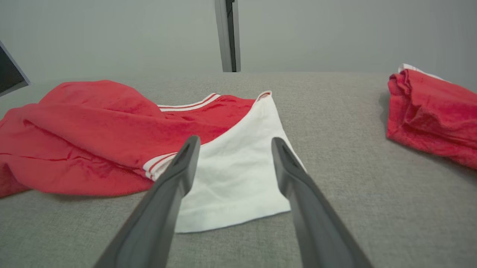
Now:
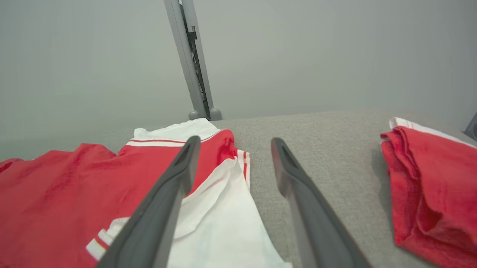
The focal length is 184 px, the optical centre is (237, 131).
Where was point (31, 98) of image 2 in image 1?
[80, 49]
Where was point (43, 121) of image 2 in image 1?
[88, 71]
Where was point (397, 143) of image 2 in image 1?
[400, 78]
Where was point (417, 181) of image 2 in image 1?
[409, 95]
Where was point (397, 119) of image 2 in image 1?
[404, 64]
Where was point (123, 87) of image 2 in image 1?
[162, 44]
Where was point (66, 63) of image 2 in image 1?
[115, 17]
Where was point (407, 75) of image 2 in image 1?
[431, 56]
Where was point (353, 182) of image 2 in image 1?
[361, 107]
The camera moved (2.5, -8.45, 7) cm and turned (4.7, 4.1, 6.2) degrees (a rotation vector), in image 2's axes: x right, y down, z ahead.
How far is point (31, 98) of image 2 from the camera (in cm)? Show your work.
Same point in image 1: (80, 49)
Lens distortion: too large to triangulate
Depth by eye ≈ 62.3 cm
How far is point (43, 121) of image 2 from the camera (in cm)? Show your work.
Same point in image 1: (88, 71)
Lens distortion: too large to triangulate
Depth by eye ≈ 67.7 cm
